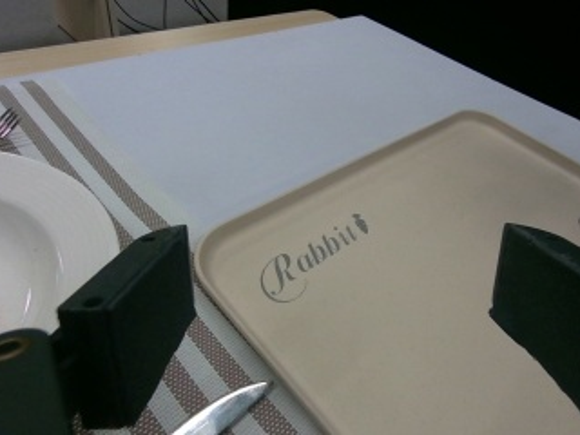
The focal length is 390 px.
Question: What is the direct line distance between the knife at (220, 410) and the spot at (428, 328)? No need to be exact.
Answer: 13 centimeters

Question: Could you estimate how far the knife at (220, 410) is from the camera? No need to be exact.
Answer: 19 centimeters

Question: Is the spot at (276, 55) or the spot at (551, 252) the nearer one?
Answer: the spot at (551, 252)

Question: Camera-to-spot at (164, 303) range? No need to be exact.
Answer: 8 centimeters

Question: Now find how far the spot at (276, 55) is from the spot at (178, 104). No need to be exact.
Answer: 18 centimeters

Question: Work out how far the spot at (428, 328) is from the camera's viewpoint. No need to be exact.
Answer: 24 centimeters

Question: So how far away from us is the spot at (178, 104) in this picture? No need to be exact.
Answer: 39 centimeters

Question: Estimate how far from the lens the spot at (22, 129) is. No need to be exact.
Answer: 33 centimeters

